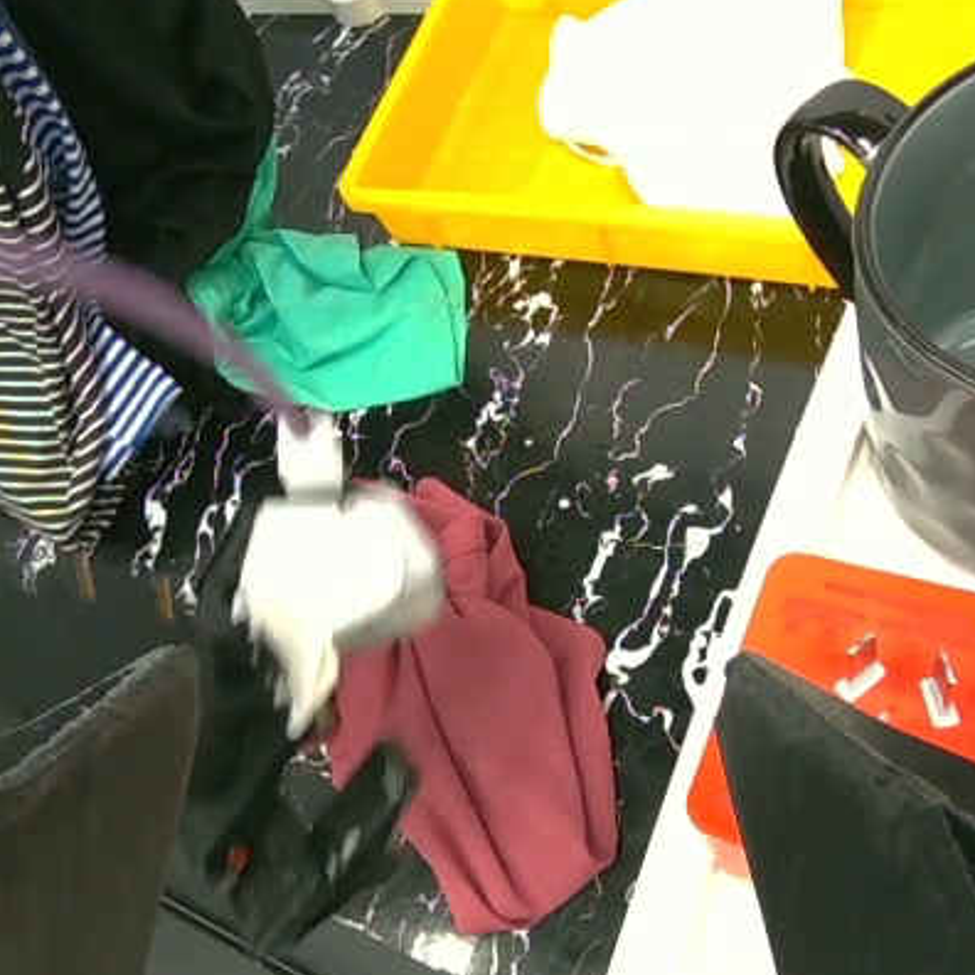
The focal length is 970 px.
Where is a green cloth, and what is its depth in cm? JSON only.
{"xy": [360, 328], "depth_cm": 63.9}
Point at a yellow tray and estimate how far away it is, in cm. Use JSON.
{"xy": [459, 168], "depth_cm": 68.8}
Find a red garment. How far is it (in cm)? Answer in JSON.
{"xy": [491, 705], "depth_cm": 46.3}
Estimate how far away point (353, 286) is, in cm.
64.8
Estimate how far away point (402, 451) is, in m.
0.610
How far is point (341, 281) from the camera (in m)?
0.651
